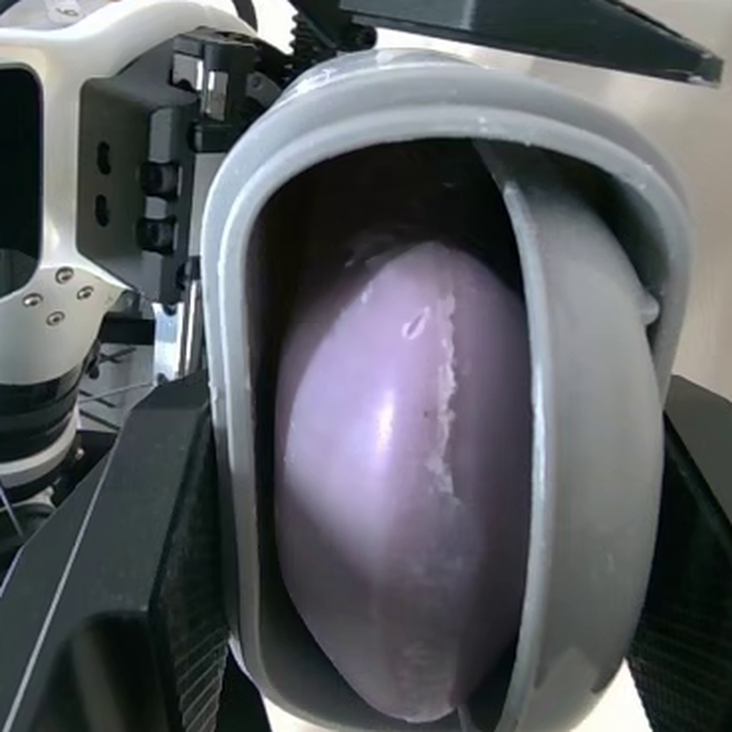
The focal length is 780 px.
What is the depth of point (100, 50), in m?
0.149
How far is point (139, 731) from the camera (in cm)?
5.9
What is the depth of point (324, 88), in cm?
6.1
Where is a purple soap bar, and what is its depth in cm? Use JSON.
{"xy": [405, 383], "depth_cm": 5.7}
